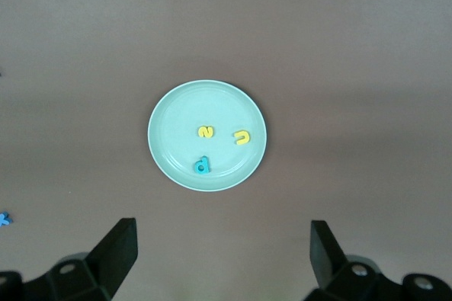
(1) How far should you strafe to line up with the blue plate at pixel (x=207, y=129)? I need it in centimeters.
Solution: left 5.1 cm
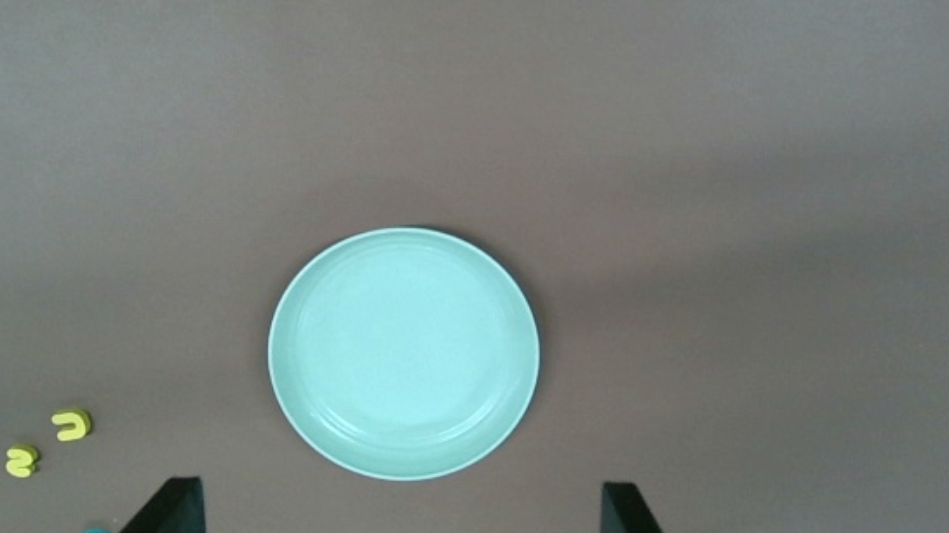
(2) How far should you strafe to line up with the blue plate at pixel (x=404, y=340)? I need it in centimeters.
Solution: left 2.3 cm
